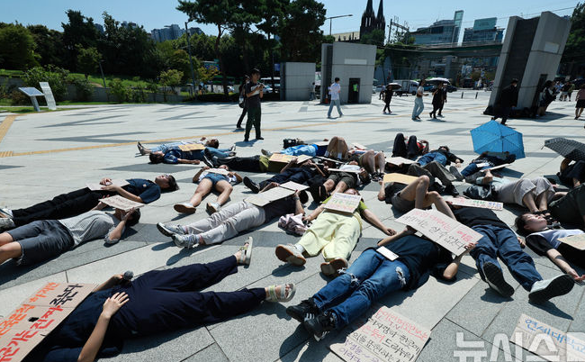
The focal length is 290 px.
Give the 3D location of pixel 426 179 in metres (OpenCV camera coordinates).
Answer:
(1.88, -0.02, 4.13)

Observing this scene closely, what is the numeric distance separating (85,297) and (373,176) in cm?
528

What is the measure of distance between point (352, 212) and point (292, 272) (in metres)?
1.18

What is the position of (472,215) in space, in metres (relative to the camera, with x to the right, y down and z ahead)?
(2.46, 0.48, 4.02)

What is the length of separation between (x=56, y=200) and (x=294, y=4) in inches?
1545

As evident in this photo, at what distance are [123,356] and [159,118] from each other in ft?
54.7

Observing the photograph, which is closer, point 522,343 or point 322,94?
point 522,343

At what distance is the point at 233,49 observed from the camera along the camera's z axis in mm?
55237

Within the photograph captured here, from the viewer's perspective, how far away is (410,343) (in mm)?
2240

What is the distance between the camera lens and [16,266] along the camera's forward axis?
308cm

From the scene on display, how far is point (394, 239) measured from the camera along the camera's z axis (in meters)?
3.32

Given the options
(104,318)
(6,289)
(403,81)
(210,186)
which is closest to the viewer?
(104,318)

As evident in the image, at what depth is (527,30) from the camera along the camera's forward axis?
582 inches

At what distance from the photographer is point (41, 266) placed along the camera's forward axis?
3124mm

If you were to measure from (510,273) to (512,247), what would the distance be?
1.09 ft

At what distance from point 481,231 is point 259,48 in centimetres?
3386

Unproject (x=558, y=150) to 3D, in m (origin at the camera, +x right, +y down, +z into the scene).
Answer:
(5.09, -0.58, 5.67)

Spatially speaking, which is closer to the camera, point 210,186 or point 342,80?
point 210,186

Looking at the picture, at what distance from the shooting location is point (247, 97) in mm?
9414

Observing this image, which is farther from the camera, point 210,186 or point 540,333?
point 210,186

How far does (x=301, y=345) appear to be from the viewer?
7.33 feet

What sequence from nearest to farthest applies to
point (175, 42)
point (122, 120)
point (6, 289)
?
point (6, 289), point (122, 120), point (175, 42)

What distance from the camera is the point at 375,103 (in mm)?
24999
